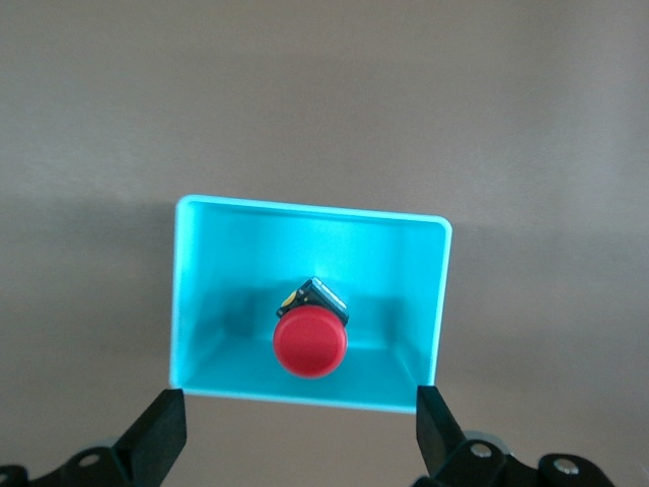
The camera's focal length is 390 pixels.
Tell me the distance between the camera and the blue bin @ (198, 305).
23.5 centimeters

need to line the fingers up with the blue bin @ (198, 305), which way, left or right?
Left

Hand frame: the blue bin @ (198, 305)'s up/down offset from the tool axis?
Up by 2.1 centimeters

